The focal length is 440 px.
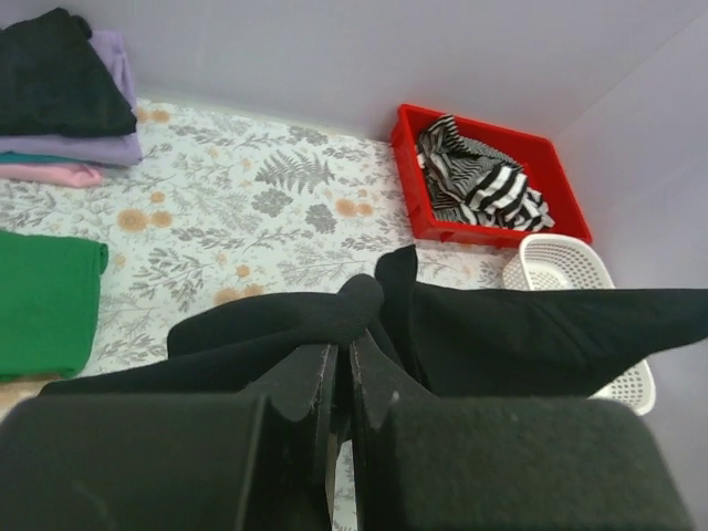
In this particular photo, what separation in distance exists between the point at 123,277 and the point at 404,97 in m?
0.62

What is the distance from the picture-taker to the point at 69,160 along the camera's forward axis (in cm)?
59.8

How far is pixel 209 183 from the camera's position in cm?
70.7

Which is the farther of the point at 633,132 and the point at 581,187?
the point at 581,187

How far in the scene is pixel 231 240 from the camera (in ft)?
2.22

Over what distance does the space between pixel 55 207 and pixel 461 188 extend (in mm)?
674

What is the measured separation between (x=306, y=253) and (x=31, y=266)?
37.7cm

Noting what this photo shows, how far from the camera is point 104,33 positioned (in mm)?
645

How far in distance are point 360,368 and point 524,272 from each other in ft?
2.53

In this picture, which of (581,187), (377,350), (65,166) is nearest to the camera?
(377,350)

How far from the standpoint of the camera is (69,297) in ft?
1.73

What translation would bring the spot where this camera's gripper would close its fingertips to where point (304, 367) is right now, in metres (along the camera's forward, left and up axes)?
(-0.054, 0.008, -0.004)

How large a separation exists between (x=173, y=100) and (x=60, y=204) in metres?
0.28

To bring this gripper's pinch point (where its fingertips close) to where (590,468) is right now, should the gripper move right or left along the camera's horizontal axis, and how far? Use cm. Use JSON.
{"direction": "right", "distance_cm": 1.9}

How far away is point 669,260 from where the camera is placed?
803mm

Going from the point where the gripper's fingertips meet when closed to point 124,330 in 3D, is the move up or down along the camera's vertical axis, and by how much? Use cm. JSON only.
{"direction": "down", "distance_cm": 6.1}

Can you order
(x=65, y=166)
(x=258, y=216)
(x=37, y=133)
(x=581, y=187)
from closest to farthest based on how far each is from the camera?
(x=37, y=133) → (x=65, y=166) → (x=258, y=216) → (x=581, y=187)

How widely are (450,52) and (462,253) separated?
0.38m

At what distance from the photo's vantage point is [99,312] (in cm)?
55.5

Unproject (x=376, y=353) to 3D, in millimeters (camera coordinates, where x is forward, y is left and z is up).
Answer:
(105, -8, -20)

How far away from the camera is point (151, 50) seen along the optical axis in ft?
2.26

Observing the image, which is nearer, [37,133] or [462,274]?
[37,133]

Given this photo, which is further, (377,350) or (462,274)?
(462,274)

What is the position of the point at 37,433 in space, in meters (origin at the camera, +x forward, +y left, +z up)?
(0.032, 0.023, -0.012)

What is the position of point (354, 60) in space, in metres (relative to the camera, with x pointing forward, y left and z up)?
(0.770, -0.016, 0.373)

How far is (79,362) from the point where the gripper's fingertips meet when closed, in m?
0.48

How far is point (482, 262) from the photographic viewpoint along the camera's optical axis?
34.65 inches
